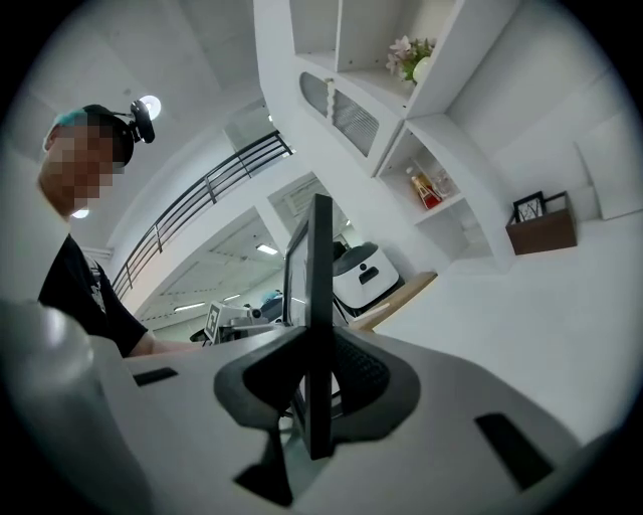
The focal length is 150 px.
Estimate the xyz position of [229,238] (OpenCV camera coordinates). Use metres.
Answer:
(-1.824, -0.288, 2.710)

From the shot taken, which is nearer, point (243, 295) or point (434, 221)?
point (434, 221)

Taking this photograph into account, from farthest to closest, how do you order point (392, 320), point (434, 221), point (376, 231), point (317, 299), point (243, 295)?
point (243, 295), point (376, 231), point (434, 221), point (392, 320), point (317, 299)

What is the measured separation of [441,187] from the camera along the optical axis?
0.360 metres

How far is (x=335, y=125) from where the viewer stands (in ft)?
1.852

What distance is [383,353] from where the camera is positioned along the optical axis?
2.62 inches

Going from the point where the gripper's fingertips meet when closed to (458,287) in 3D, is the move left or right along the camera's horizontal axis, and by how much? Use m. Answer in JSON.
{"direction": "right", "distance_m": 0.445}

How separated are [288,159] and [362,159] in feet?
6.580

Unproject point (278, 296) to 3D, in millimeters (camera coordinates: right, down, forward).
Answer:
(-328, 320, 1094)

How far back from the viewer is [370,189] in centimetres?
110.8

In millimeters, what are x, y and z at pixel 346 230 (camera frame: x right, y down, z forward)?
(653, -630, 4146)

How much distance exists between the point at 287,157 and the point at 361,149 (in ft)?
6.696

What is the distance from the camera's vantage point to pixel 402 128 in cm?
33.2

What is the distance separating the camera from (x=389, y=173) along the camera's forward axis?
0.567 metres

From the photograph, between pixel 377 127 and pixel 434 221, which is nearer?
pixel 377 127

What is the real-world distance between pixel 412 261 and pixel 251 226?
2809 mm

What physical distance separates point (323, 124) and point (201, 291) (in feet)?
16.336

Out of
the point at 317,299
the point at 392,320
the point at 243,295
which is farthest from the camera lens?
the point at 243,295

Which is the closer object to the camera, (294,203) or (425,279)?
(425,279)

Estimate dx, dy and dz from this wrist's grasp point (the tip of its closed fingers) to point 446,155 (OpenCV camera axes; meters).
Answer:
(0.335, -0.313, 0.186)

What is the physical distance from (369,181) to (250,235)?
2840 mm

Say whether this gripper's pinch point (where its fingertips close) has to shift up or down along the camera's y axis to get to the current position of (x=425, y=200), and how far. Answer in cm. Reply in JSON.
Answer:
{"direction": "up", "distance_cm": 26.3}

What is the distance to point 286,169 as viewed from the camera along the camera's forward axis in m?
2.096

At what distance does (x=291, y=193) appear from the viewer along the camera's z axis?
261.3 cm

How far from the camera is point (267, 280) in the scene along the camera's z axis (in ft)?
13.769

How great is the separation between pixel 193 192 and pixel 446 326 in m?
3.573

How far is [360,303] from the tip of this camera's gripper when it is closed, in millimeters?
1062
